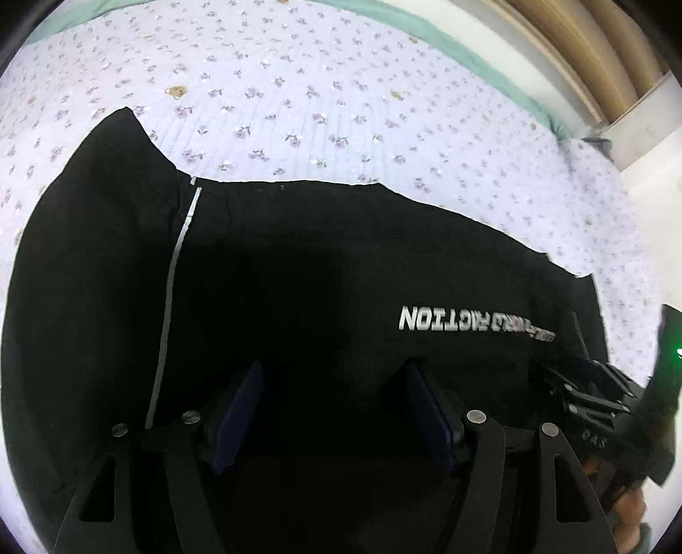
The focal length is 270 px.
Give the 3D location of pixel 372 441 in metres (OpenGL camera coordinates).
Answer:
(0.016, -0.079, -0.112)

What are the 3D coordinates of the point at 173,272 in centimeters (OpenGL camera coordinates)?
(-8.4, 0.3, -11.6)

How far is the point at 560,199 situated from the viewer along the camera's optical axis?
0.363 metres

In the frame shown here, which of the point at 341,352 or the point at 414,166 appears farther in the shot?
the point at 414,166

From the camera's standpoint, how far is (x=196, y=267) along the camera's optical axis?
0.399 feet

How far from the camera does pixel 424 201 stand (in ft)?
0.702

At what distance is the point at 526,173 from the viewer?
329 millimetres

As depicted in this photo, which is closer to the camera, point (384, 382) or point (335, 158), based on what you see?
point (384, 382)

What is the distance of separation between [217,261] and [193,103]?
152 mm

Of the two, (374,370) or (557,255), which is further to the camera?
(557,255)

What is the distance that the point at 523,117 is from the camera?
1.345ft

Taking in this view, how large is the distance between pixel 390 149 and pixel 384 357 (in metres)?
0.181

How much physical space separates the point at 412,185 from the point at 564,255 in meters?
0.300

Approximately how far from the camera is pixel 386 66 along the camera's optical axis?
0.269 meters

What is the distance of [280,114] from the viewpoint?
0.616 feet

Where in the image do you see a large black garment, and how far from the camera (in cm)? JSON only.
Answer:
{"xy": [321, 265], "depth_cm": 13.7}

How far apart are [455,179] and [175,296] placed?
25.8 centimetres

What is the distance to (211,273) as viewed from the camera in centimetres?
12.3

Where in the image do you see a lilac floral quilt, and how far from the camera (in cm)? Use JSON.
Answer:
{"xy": [321, 96], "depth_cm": 21.1}
